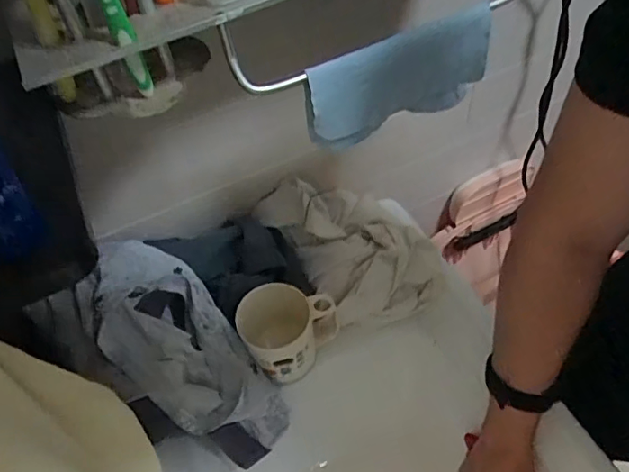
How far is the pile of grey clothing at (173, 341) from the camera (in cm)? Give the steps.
Edge pixels: (100, 247), (268, 453)
True size ≈ 27.2 cm
Size in the image = √((268 - 100)² + (453 - 247)²) = 266 px
Focal length ≈ 530 px
Distance = focal length × true size / size in the image = 530 × 27.2 / 266 = 54.2 cm
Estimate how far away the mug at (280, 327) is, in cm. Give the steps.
Edge pixels: (236, 329), (337, 329)
True size ≈ 11.6 cm
Size in the image = 337 - 236 = 101 px
Distance = focal length × true size / size in the image = 530 × 11.6 / 101 = 60.9 cm
